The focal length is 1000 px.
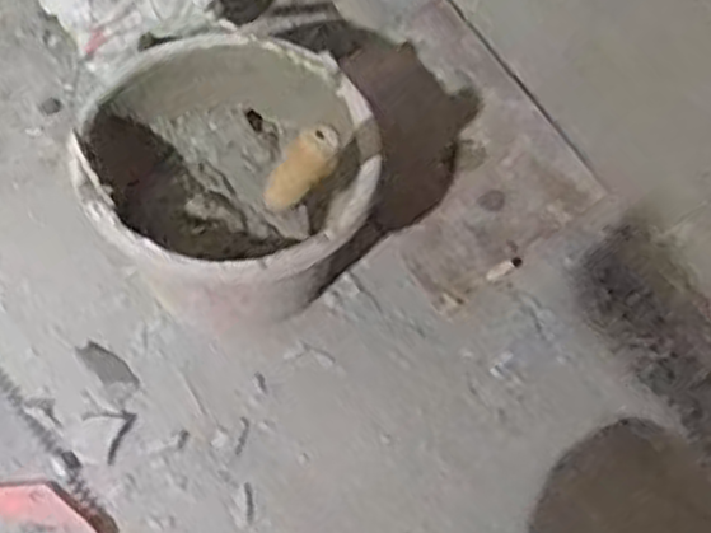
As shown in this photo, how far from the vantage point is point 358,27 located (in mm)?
1194

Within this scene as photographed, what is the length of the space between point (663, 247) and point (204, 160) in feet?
1.421

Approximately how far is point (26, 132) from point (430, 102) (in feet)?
1.530

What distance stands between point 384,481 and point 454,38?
49.2 centimetres

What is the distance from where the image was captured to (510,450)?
3.139 feet

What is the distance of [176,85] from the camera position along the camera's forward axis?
0.979m

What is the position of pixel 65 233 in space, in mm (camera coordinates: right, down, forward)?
(-312, -34, 1050)

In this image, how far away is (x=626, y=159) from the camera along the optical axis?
99.0cm

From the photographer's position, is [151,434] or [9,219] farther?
[9,219]

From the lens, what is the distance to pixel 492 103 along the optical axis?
107.7 centimetres

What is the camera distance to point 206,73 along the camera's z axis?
986 mm

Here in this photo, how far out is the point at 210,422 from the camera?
0.941 metres

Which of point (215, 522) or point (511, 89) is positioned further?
point (511, 89)

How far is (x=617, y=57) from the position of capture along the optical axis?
0.922 meters

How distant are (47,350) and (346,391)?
0.967 feet

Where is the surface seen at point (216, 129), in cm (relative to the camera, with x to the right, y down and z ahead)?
(-14.0, -13.9, 99.7)

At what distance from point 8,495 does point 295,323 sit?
31.7cm

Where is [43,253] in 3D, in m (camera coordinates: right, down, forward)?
(-0.331, -0.012, 1.037)

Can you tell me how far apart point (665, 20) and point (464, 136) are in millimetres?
284

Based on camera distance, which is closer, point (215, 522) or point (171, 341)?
point (215, 522)

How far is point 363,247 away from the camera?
1.048m
